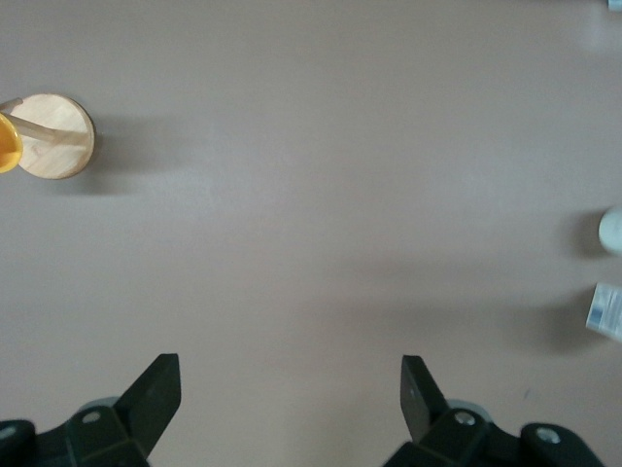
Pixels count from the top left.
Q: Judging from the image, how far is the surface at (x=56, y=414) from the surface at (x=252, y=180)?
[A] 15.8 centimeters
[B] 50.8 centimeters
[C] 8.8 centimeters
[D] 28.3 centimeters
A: B
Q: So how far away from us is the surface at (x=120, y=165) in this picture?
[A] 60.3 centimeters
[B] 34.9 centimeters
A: A
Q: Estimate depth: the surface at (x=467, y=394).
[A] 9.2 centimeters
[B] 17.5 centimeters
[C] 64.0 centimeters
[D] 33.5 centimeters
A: C
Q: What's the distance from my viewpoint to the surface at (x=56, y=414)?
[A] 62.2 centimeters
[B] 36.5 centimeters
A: A
